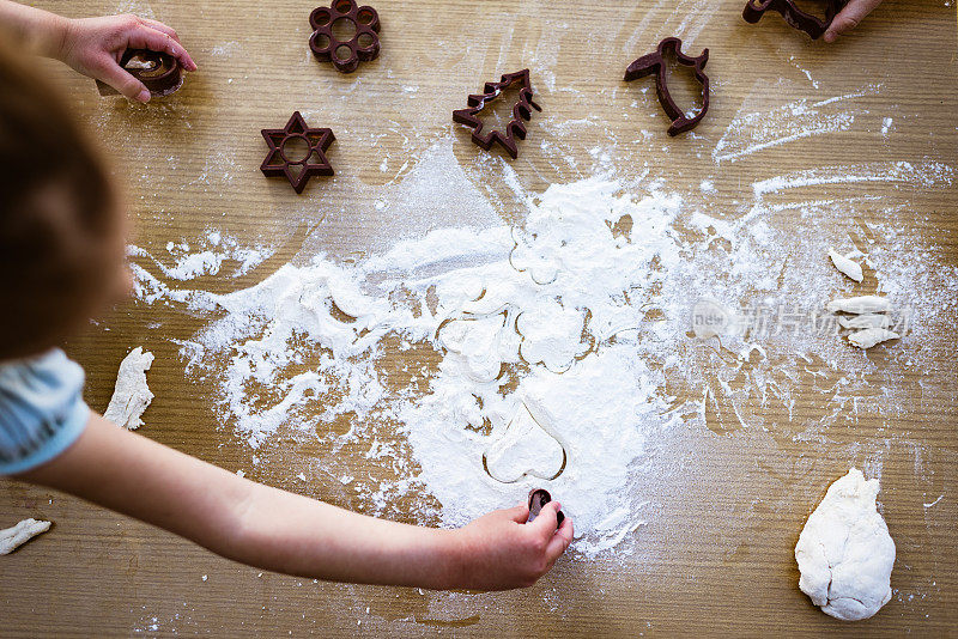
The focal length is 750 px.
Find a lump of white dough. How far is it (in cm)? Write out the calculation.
Location: (847, 551)
Edge pixels: (844, 620), (849, 470)
Apparent span = √((849 - 844)² + (620 - 470)²) = 150 px
Real span ≈ 11.2 cm
Distance = focal length × real span / apparent span = 750 × 11.2 / 150 = 56.0 cm
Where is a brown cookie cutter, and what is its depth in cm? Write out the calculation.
Location: (662, 86)
Edge pixels: (656, 49), (695, 127)
Apparent span = √((695 - 656)² + (127 - 49)²) = 87 px
Real span ≈ 7.3 cm
Distance = focal length × real span / apparent span = 750 × 7.3 / 87 = 62.9 cm
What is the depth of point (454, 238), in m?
0.622
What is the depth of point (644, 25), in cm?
65.8
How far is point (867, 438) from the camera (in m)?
0.596
